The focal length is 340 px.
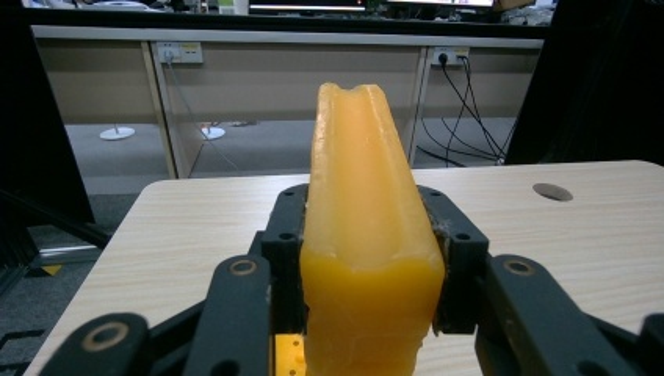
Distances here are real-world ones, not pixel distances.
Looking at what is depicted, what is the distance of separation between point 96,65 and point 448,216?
5.057 feet

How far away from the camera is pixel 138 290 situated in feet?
0.920

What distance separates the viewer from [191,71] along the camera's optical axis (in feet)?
4.350

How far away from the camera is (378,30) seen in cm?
126.1

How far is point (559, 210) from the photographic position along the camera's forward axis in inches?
17.02

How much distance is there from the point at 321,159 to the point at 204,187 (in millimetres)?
366

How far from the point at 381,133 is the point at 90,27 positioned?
139.3 centimetres

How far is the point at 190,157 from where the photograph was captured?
164.9 cm

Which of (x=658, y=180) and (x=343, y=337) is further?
(x=658, y=180)

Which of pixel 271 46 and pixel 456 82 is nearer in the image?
pixel 271 46

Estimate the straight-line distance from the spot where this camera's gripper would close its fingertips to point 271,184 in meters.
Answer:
0.342

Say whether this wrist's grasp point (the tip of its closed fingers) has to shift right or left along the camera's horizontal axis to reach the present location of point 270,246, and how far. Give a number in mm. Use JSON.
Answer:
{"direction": "left", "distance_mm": 23}

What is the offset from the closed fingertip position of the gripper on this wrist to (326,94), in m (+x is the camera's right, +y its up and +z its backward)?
(-0.012, 0.050, -0.041)

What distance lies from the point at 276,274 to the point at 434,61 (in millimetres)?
1591

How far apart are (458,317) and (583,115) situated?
4.634 feet

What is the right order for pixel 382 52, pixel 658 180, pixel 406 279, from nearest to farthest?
pixel 406 279 → pixel 658 180 → pixel 382 52

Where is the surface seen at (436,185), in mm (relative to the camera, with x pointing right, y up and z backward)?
(143, 4, -468)

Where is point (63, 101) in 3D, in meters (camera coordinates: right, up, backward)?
(-1.030, 0.334, -1.291)

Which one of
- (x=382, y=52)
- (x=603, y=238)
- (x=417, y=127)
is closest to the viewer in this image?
(x=603, y=238)

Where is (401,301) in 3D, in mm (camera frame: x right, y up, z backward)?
(14, -23, -69)

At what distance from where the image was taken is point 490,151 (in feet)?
5.950

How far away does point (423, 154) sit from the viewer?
195.9 cm

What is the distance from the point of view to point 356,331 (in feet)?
0.237

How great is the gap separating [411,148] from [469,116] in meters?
0.312

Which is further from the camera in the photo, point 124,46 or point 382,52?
point 382,52

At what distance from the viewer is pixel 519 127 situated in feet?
4.418

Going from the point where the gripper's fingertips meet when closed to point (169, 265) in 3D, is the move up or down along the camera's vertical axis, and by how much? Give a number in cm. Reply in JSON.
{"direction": "down", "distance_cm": 6.3}
